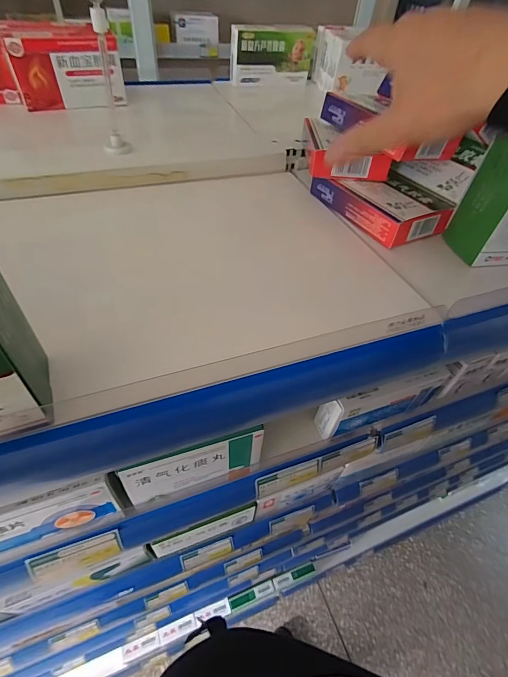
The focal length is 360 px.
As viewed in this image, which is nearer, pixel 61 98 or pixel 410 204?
pixel 410 204

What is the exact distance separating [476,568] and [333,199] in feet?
5.229

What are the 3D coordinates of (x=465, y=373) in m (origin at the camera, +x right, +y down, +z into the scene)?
(0.235, 0.039, 0.396)

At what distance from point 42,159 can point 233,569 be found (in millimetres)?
753

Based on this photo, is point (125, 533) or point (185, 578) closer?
point (125, 533)

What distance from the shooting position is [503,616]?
4.140 feet

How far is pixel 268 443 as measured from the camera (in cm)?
37.5

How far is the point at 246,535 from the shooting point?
509 mm

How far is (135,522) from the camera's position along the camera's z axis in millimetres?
323

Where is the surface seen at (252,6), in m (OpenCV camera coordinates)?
(-0.007, -1.278, 1.372)

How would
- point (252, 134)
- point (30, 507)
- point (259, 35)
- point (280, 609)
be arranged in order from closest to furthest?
point (30, 507)
point (259, 35)
point (252, 134)
point (280, 609)

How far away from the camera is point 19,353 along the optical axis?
0.558 ft

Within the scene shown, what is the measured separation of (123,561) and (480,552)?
152.8 centimetres

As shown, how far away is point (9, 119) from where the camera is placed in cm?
49.8

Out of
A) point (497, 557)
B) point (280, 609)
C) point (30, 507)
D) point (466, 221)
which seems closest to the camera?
point (30, 507)

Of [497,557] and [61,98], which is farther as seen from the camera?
[497,557]

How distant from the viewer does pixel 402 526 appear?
52.38 inches

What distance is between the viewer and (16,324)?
174 mm

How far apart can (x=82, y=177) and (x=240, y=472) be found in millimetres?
340

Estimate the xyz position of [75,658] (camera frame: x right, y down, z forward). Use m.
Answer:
(-0.399, 0.715, 0.797)

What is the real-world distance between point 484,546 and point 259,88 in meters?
1.723

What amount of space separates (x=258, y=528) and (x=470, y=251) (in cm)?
44.0

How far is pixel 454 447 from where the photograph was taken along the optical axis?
2.003 feet
